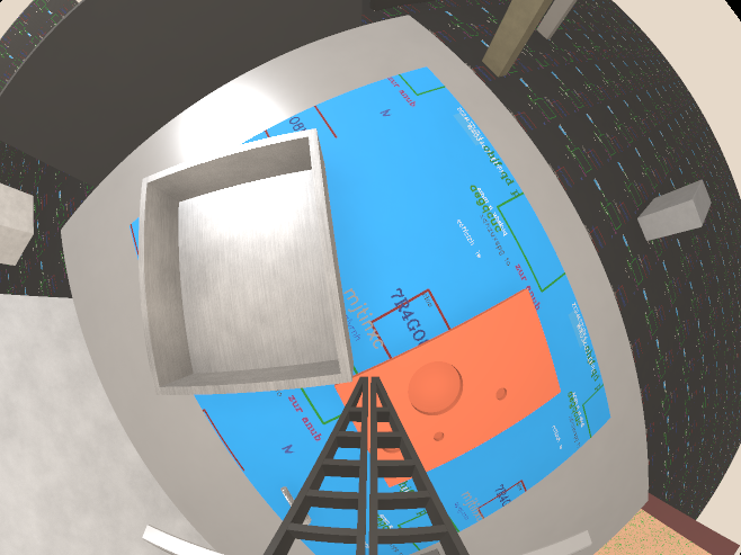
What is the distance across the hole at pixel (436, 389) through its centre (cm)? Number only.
4
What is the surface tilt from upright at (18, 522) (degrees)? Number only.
0
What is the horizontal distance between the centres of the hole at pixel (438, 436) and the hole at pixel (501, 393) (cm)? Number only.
6
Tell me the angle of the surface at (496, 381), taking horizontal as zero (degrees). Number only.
0
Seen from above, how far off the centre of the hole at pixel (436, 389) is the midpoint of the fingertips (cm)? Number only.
6
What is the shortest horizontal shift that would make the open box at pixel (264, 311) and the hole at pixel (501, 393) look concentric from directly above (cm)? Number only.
23
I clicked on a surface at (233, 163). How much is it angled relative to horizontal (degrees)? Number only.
90
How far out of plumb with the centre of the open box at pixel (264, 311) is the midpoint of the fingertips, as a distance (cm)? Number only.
11
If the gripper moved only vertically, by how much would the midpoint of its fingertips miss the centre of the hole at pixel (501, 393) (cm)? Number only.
12
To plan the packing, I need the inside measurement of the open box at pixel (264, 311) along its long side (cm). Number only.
15
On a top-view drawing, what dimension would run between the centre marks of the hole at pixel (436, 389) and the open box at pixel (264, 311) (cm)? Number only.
17
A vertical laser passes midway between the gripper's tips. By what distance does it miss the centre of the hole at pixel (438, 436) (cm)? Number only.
9
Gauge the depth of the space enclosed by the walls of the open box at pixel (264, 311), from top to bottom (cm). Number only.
5
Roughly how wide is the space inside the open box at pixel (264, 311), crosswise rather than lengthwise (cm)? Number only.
13
